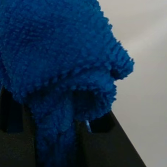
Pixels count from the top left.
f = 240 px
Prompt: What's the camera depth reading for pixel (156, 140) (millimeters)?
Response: 231 mm

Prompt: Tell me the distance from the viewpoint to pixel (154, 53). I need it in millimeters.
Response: 251 mm

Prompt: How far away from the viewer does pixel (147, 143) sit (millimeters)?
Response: 235 mm

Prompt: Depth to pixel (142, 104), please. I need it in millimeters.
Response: 244 mm

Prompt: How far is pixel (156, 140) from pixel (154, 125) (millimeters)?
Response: 13 mm

